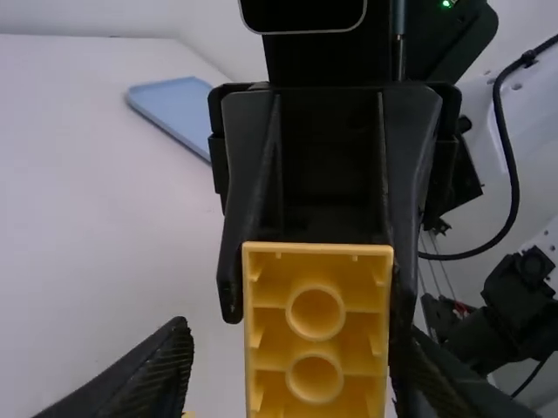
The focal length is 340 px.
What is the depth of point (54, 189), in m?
0.310
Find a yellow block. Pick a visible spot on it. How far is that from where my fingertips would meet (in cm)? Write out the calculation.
Where the fingertips would meet: pixel (288, 335), depth ≈ 9.5 cm
Yellow block: pixel (316, 298), depth ≈ 7.8 cm
Forward = object depth - fingertip depth = 7.8 - 9.5 = -1.7 cm
Right of the fingertips ≈ 0.7 cm
Down from the fingertips ≈ -1.5 cm
Straight-line distance = √(forward² + right² + down²) = √((-1.7)² + 0.7² + (-1.5)²) = 2.4 cm
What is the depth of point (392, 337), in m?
0.077
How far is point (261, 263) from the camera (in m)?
0.078
